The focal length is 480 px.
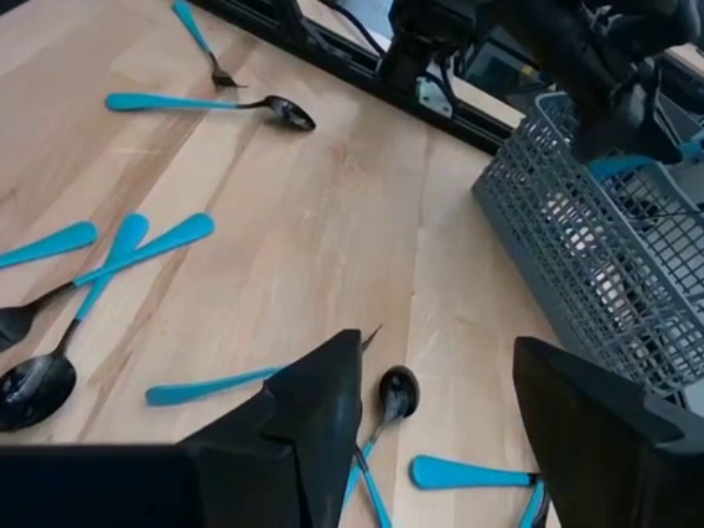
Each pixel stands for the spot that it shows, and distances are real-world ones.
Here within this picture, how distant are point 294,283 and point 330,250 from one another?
0.182 ft

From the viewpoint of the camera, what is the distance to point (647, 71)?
1.240 feet

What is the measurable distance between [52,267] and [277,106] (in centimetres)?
26.8

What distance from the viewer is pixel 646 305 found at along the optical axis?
1.299ft

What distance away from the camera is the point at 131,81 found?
1.502 feet

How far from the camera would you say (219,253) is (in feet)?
1.247

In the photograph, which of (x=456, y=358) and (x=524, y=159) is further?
(x=524, y=159)

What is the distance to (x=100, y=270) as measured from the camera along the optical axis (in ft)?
1.078

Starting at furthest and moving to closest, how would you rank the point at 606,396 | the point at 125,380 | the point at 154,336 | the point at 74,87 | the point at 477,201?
the point at 477,201, the point at 74,87, the point at 154,336, the point at 125,380, the point at 606,396

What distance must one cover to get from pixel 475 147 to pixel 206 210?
1.332ft

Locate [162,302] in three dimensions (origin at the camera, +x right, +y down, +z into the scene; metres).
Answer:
(-0.128, 0.027, 0.335)

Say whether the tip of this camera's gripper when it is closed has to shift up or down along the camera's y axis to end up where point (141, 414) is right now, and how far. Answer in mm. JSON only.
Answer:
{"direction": "down", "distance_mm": 69}

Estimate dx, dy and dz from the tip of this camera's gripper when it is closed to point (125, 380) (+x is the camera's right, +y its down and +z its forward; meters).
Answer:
(-0.155, 0.050, 0.188)

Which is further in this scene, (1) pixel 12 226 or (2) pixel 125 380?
(1) pixel 12 226

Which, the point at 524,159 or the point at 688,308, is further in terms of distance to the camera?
the point at 524,159

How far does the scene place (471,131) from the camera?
0.642 meters

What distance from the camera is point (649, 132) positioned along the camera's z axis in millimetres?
386

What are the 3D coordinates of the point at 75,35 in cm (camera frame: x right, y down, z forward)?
(-25.7, -21.3, 46.7)

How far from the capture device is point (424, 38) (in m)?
0.563

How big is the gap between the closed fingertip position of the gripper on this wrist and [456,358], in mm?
314

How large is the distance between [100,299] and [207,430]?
292mm

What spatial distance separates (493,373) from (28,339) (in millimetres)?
340

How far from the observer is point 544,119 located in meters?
0.478

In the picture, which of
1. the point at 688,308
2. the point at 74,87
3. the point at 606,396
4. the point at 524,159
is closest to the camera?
the point at 606,396

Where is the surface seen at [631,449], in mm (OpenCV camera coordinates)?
(36, 24, 58)

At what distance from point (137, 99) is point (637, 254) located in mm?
466

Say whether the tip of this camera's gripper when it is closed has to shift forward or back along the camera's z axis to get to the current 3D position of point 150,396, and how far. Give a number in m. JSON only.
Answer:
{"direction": "forward", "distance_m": 0.187}
